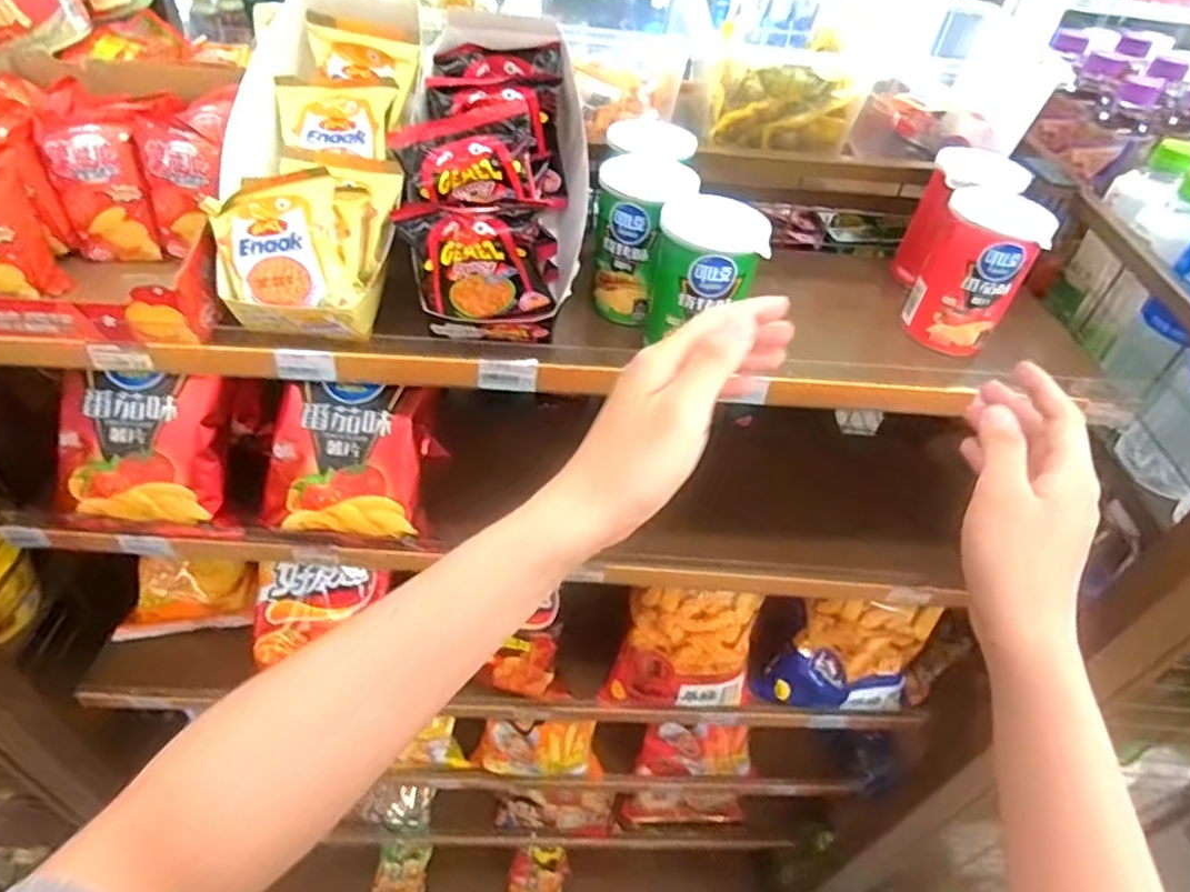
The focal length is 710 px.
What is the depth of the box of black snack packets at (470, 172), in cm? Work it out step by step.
Opposite edges: (485, 12), (485, 340)
Real size ≈ 24.4 cm
Apparent size = 340 - 12 = 328 px
Distance = focal length * real size / apparent size = 710 * 24.4 / 328 = 52.8 cm
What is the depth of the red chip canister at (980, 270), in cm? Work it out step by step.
Opposite edges: (1015, 194), (945, 355)
Real size ≈ 13.6 cm
Apparent size = sqrt((1015 - 945)^2 + (355 - 194)^2) = 176 px
Distance = focal length * real size / apparent size = 710 * 13.6 / 176 = 54.9 cm
